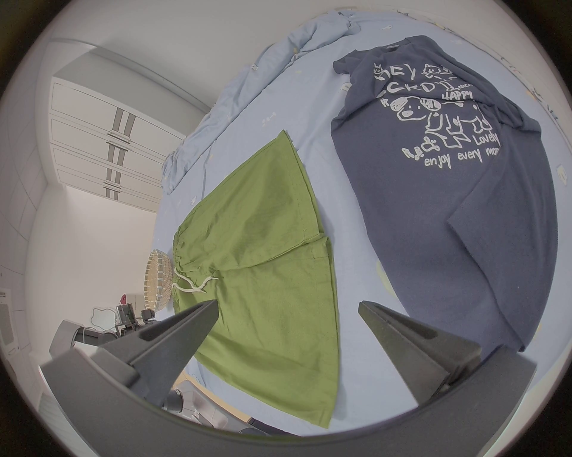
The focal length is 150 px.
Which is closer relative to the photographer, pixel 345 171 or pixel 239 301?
pixel 345 171

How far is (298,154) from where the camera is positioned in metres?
0.263

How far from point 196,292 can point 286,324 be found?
274 mm

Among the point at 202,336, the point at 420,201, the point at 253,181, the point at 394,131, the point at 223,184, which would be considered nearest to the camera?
the point at 202,336

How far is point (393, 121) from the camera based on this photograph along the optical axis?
17.2 cm

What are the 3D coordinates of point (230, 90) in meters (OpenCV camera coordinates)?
(-0.250, -0.632, 0.532)

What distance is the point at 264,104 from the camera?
1.329 ft

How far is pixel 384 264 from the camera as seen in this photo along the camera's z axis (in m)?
0.147

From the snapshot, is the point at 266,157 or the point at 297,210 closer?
the point at 297,210

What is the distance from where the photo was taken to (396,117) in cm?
17.1

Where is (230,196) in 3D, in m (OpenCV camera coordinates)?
(-0.123, -0.073, 0.333)

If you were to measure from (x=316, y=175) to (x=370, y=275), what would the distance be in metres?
0.161

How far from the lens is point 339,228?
192 millimetres

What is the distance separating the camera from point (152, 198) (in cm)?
162.6

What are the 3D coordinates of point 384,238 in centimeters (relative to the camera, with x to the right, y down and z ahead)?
(10.9, 1.1, 15.3)

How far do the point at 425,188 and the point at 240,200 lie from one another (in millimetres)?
310

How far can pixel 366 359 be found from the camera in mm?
131

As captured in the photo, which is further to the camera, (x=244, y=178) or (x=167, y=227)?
(x=167, y=227)

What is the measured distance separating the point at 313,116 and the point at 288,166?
0.414 ft

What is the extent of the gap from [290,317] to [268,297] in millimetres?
45

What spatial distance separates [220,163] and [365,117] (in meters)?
0.434

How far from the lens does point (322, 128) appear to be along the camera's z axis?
0.246 metres

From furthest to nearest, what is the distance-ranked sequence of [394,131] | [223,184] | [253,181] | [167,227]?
1. [167,227]
2. [223,184]
3. [253,181]
4. [394,131]
